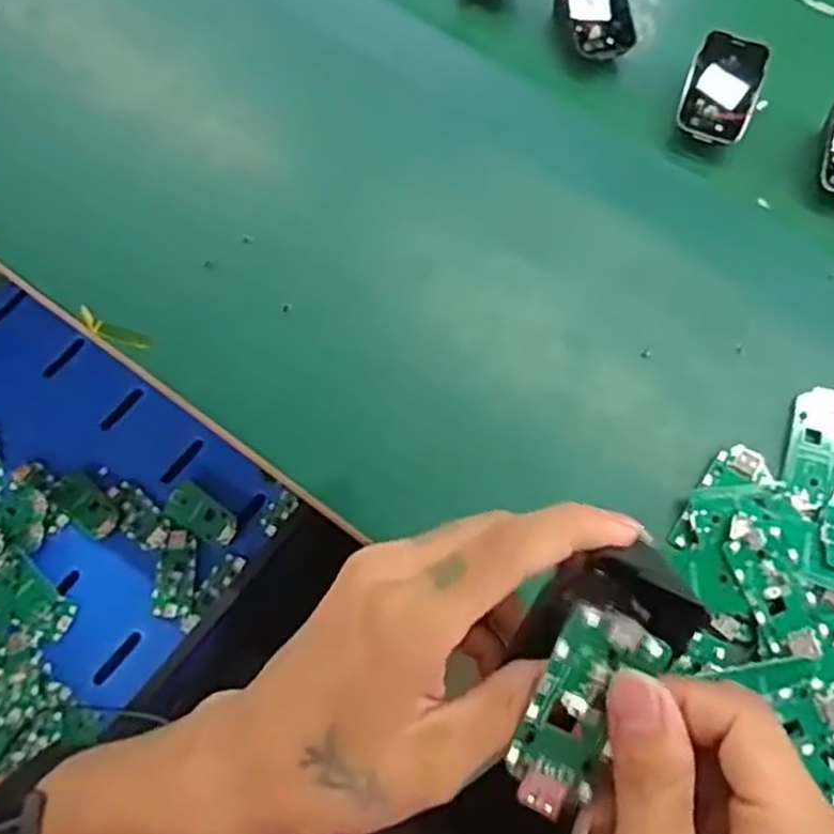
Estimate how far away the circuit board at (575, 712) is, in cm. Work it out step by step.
Edges: (630, 617), (524, 806)
Physical span ≈ 6.7 cm
Span in the image = √((630 - 524)² + (806 - 617)²) = 217 px
Focal length ≈ 770 px
Distance = focal length · physical span / span in the image = 770 · 6.7 / 217 = 23.8 cm
